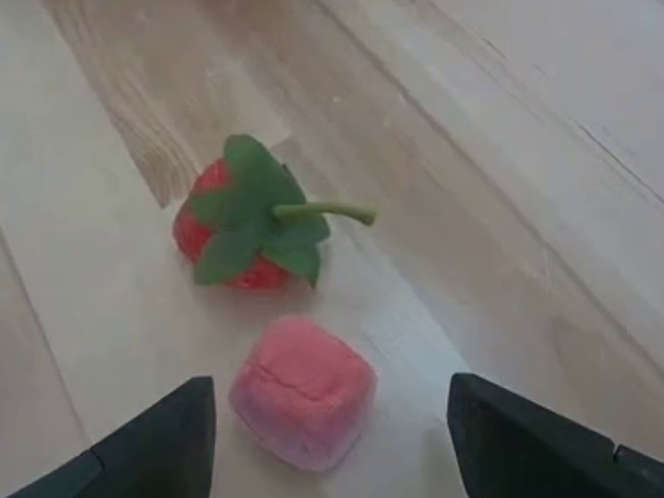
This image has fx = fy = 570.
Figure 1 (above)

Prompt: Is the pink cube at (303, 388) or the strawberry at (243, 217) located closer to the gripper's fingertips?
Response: The pink cube.

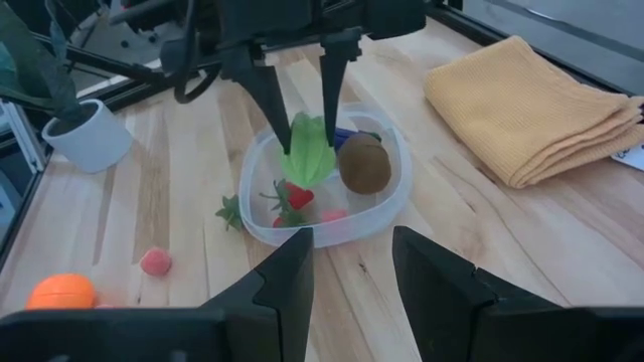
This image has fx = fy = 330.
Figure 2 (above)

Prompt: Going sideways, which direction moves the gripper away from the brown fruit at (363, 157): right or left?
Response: Left.

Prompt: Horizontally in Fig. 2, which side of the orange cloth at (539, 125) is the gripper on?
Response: Left.

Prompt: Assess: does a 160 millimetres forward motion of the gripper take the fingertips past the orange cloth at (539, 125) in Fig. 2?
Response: No.

